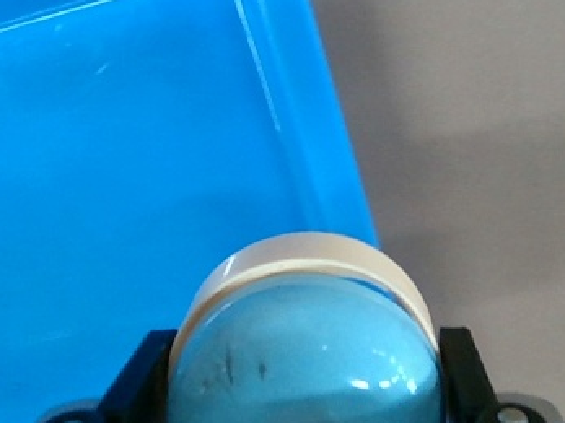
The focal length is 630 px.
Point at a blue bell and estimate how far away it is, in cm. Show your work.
Pixel: (298, 342)
Endpoints: (168, 372), (440, 372)
Apparent span = 440 − 168 = 272 px
Real span ≈ 5.6 cm
Distance from the camera = focal length × real span / apparent span = 630 × 5.6 / 272 = 13.0 cm
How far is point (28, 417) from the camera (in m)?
0.249
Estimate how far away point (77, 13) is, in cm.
20.3
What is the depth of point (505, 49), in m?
0.207
